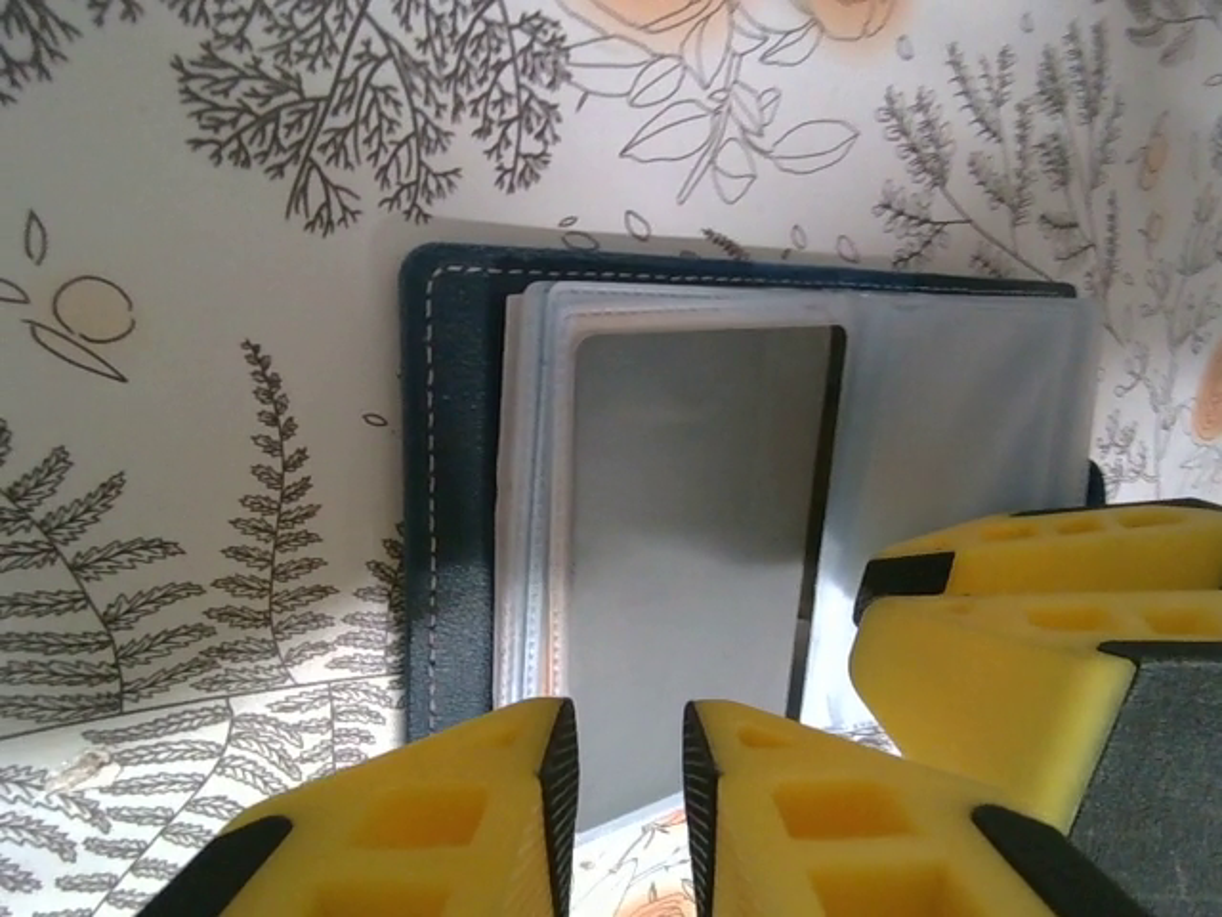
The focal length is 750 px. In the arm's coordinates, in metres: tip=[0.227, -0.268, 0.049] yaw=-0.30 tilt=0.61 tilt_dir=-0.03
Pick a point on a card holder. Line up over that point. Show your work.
Card holder: at (449, 478)
Where the gripper would land: (531, 638)
Offset right in the image ≈ -0.010 m
Offset up in the image ≈ 0.027 m
Image right, in the arm's axes = (cos(yaw), sin(yaw)) = (cos(-0.30), sin(-0.30)) = (0.955, -0.296)
Image up, in the arm's axes = (-sin(yaw), cos(yaw)) = (0.296, 0.955)
Move = offset right × image right + offset up × image up = -0.010 × (0.955, -0.296) + 0.027 × (0.296, 0.955) = (-0.002, 0.029) m
Goal = tip + move = (0.227, -0.268) + (-0.002, 0.029) = (0.225, -0.239) m
Length of the move = √((-0.002)² + 0.029²) = 0.029 m
Lined up already (within 0.02 m)? 0.029 ≥ 0.02, so no
